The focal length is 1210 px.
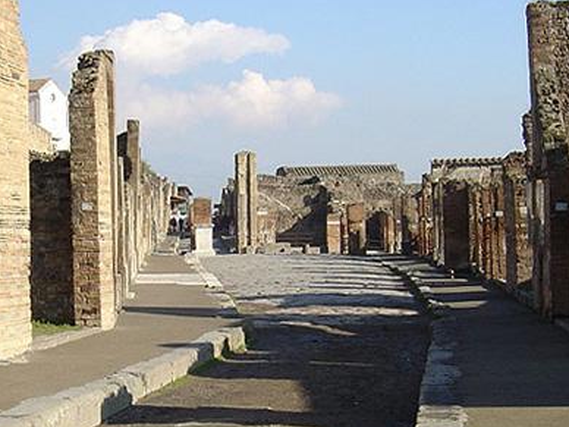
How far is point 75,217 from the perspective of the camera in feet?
50.7

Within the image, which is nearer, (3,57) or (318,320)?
(3,57)

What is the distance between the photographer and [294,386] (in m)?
11.6

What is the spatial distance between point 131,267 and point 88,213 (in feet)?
32.8

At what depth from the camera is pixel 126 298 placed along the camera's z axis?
68.5ft

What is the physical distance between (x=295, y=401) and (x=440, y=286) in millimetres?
13564

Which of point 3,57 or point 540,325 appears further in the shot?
point 540,325

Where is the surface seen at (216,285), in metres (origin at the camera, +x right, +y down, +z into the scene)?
(-1.40, 1.47, 24.82)

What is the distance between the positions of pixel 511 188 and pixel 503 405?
503 inches

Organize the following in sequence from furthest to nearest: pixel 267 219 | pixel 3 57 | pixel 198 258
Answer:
pixel 267 219, pixel 198 258, pixel 3 57

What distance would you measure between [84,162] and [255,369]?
402 centimetres

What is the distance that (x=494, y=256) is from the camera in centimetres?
2401

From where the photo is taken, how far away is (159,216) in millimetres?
54680

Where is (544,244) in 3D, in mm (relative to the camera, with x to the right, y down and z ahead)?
(3465, 410, 16101)

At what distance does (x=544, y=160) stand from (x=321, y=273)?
15423 mm

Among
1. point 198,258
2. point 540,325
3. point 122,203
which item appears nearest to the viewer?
point 540,325

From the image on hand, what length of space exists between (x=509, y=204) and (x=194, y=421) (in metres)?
12.6

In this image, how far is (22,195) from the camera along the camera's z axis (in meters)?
13.1

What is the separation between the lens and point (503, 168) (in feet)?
72.8

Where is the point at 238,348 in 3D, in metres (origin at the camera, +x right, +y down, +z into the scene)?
(-0.57, 1.67, 14.96)

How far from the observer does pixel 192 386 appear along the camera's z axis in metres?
11.7

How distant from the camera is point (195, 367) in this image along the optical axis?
41.9ft

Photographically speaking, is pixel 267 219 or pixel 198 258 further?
pixel 267 219
